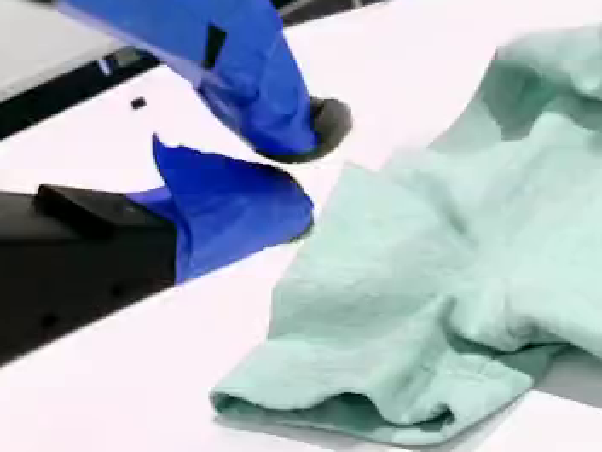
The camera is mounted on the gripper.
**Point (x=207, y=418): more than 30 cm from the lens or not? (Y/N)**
N

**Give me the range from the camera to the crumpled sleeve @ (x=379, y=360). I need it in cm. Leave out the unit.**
20.3

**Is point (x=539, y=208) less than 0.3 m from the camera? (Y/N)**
Y

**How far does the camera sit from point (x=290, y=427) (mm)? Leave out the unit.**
210

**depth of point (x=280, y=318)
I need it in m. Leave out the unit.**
0.226

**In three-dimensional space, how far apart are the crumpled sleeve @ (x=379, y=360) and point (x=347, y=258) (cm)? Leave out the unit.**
4.4

